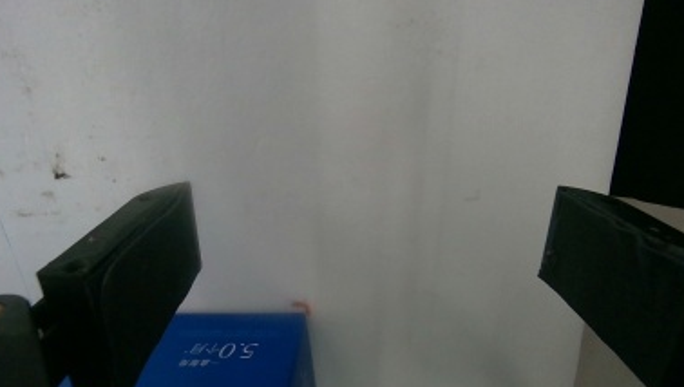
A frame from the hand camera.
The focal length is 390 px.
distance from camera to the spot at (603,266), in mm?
77 mm.
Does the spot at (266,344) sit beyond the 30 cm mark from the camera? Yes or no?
No.
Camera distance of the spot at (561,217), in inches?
3.5 in.
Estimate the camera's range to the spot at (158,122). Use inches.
6.9 in.
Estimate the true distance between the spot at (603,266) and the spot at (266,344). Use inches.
5.9 in.
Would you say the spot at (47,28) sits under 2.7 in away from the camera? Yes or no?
No.
